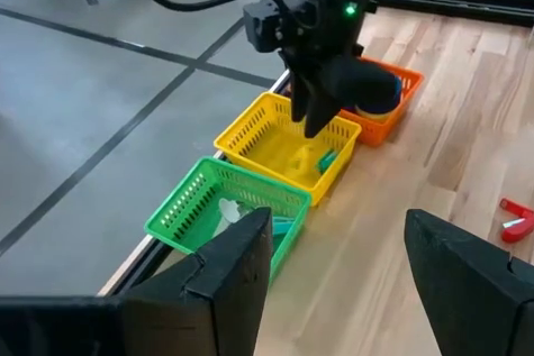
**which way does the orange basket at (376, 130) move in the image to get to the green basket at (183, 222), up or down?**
Down

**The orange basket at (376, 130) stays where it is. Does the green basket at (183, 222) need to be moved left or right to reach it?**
Right

